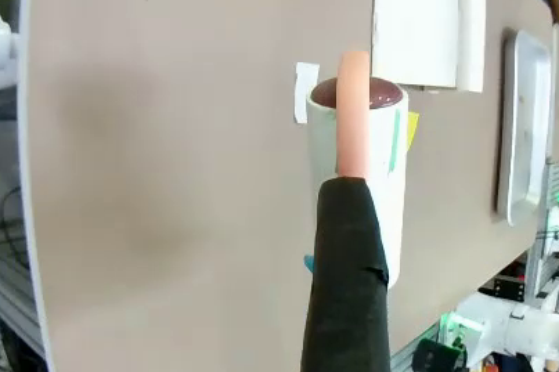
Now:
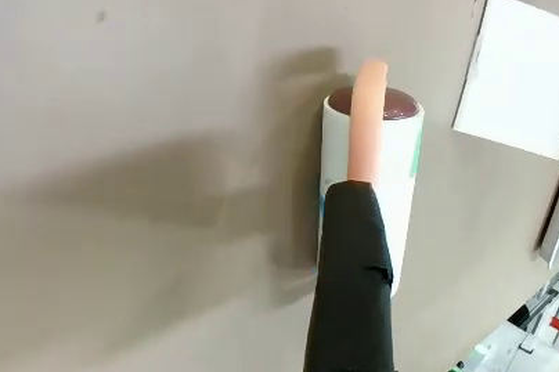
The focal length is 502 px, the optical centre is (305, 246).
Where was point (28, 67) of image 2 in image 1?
[115, 24]
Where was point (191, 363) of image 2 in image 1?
[215, 234]
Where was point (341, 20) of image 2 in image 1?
[273, 7]
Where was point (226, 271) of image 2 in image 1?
[230, 164]
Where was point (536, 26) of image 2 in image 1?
[413, 0]
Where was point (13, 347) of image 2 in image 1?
[103, 192]
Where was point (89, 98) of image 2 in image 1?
[145, 44]
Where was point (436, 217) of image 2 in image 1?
hidden
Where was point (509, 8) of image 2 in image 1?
out of view
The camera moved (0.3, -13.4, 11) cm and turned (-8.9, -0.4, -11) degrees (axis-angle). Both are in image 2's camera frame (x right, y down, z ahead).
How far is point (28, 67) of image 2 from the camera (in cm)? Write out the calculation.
Same point in image 1: (115, 24)
Lens distortion: too large to triangulate
Estimated depth ≈ 12.6 cm
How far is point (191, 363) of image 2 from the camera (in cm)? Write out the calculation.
Same point in image 1: (215, 234)
Lens distortion: small
Corrected for the turn = (215, 234) rotated by (8.9, 0.4, 11) degrees = (229, 139)
Disparity in y = 139 − 363 = -224 px
Pixels from centre = 139 − 246 = -107 px
Depth = (focal length × move down − pixels from centre × move ahead) ÷ disparity = (502 × (-13.4) − (-107) × 11) ÷ (-224) = (-6726.8 − (-1177)) ÷ (-224) = -5549.8 ÷ (-224) = 24.8 cm
